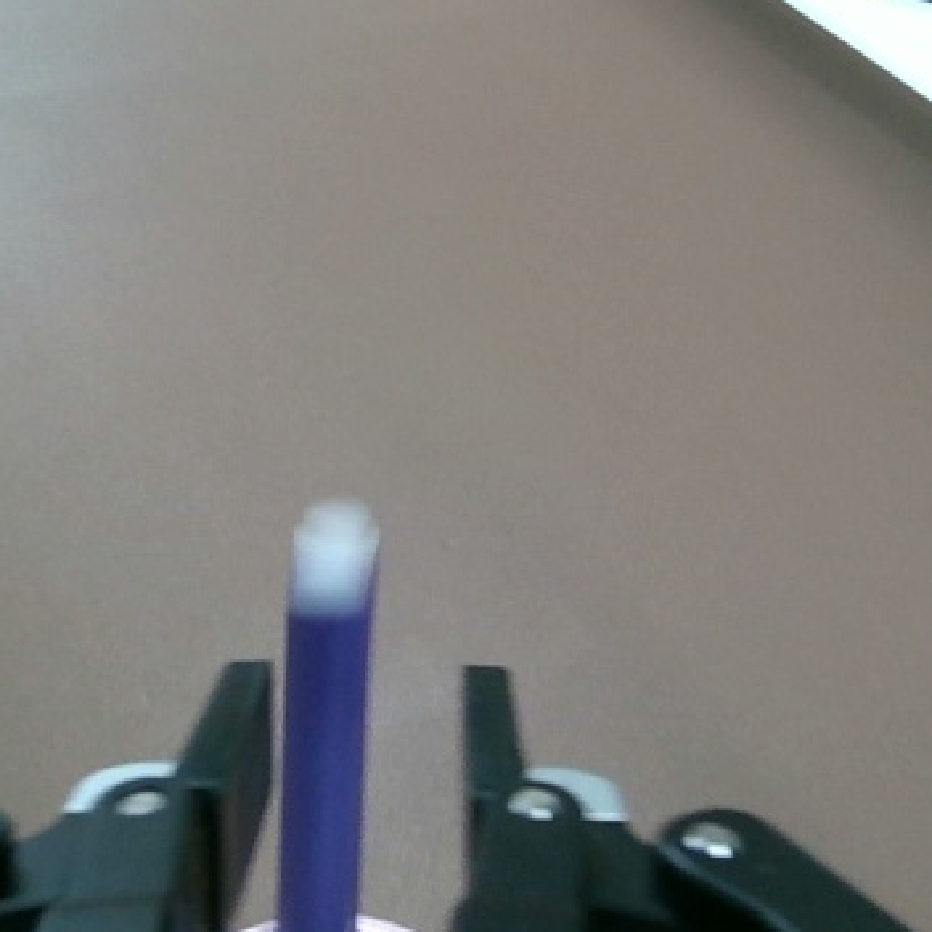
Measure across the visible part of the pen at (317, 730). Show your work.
Real size ≈ 1.0 cm
Endpoints: (283, 729), (363, 733)
Size in pixels = sqrt((363 - 283)^2 + (733 - 729)^2) = 80 px
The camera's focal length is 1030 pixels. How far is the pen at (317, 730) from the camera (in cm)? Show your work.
Distance from the camera = focal length * real size / size in pixels = 1030 * 1.0 / 80 = 12.9 cm
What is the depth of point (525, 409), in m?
0.416
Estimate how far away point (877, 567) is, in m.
0.388
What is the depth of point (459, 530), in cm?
37.1
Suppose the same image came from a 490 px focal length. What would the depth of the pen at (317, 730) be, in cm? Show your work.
Distance from the camera = focal length * real size / size in pixels = 490 * 1.0 / 80 = 6.1 cm
